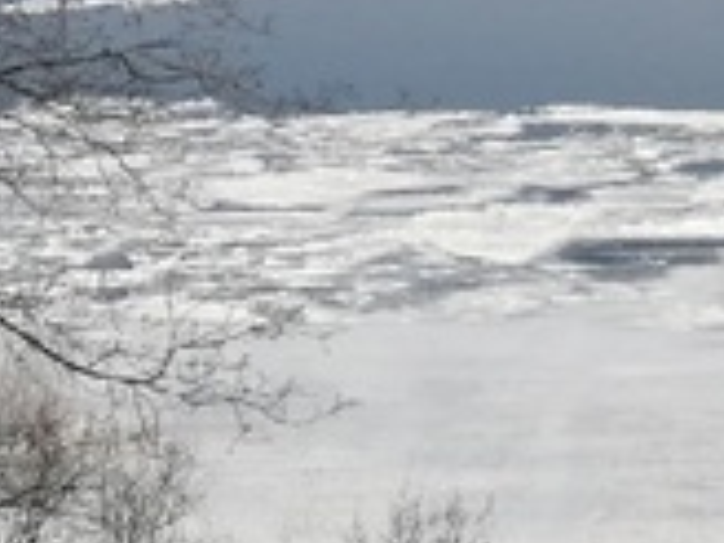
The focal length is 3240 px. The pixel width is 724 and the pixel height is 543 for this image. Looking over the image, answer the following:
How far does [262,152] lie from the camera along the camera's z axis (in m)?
19.8

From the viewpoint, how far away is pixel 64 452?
36.3 ft

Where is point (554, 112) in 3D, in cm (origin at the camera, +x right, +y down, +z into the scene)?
(122, -101, 2076)

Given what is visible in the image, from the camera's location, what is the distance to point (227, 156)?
19694mm

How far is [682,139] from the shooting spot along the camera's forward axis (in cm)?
1994

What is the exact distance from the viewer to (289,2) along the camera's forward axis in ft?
77.3

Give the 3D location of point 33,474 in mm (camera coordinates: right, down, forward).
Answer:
(-1017, 633, 10472)

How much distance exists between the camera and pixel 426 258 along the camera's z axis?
1694 cm

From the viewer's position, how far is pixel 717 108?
21156mm

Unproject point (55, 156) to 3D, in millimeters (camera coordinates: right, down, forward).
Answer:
(-580, -222, 6343)

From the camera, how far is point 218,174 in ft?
62.9

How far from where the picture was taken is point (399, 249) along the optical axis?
17.1 m
